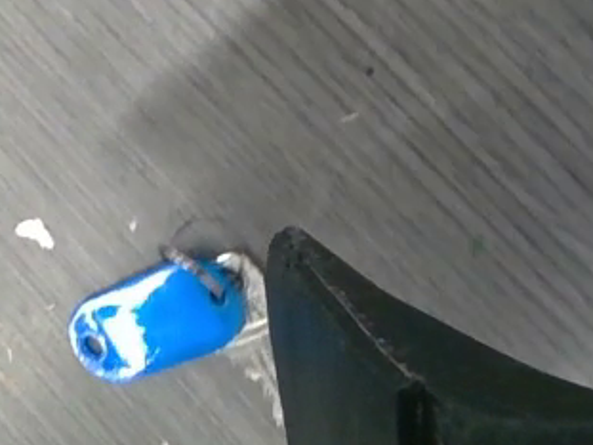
Input: Estimate depth: the surface at (580,260).
Output: 6.5 inches
Input: What's the range from the camera to the surface at (191,39)?
Output: 6.6 inches
Input: Determine whether the surface at (307,337) is positioned farther from the camera than the surface at (60,52). Write 1 for yes and 0 for no.
Output: 0
Input: in the picture how much farther away the surface at (357,92) is than the surface at (393,403)
Output: 3.1 inches
Input: From this vantage point, how far off is the surface at (29,41)?
Output: 7.0 inches
Input: how far apart the surface at (191,39) and the surface at (393,403)
Output: 4.1 inches
Input: distance the surface at (60,52) and the surface at (357,92)
Output: 2.6 inches
